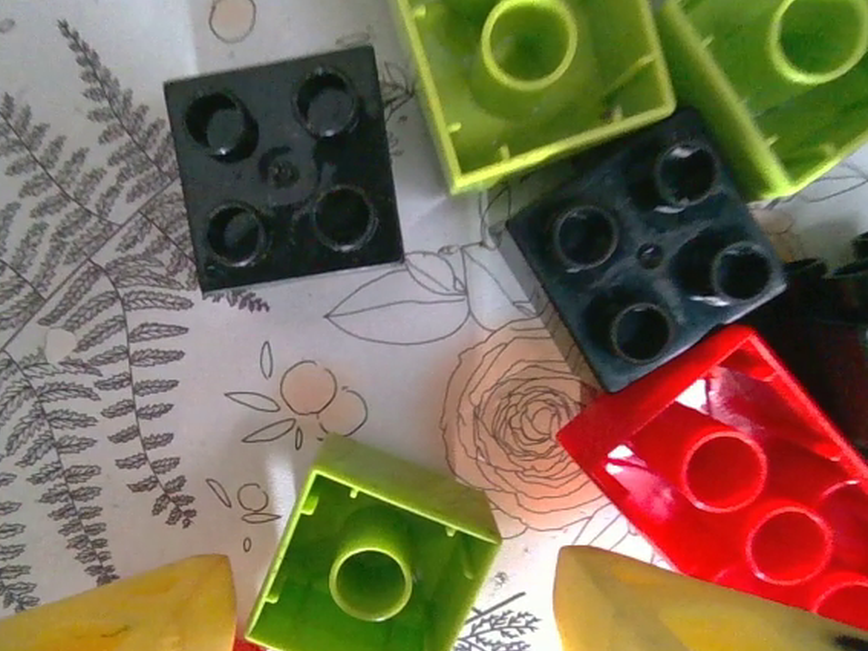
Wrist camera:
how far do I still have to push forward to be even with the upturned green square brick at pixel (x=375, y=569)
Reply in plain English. The upturned green square brick at pixel (x=375, y=569) lies ahead of the gripper tips, along the gripper axis, by 6 mm.
